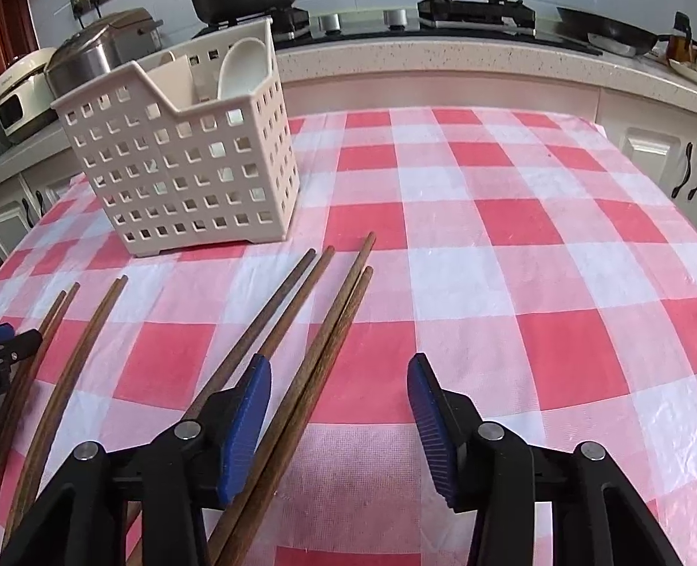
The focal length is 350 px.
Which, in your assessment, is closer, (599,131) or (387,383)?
(387,383)

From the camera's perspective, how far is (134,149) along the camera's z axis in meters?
0.189

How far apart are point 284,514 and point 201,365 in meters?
0.094

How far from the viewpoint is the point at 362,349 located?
0.578 feet

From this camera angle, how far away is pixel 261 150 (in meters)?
0.195

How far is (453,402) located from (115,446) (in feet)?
0.556

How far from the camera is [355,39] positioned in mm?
424

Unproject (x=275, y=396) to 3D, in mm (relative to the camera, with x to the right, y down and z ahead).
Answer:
(-35, 55, 162)

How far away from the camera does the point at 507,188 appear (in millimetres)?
269

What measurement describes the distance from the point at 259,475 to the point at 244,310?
0.101 m

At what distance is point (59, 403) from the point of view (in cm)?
16.2

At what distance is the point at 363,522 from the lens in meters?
0.116

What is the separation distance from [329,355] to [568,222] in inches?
7.97

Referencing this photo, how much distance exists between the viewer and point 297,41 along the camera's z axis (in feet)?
1.576

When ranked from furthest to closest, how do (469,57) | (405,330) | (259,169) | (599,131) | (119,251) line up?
(599,131) > (469,57) > (119,251) > (259,169) > (405,330)

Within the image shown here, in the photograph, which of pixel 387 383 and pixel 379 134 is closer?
pixel 387 383

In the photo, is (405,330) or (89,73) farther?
(89,73)

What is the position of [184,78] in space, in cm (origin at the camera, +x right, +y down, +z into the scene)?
(-12.2, -15.3, 21.1)

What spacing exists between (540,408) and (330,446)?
3.83 inches

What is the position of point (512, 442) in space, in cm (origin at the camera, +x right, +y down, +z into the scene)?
(4.0, 3.8, 7.2)

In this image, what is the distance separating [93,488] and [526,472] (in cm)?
9.3

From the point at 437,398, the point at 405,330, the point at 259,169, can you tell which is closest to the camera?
the point at 437,398

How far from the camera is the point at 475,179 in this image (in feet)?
0.930
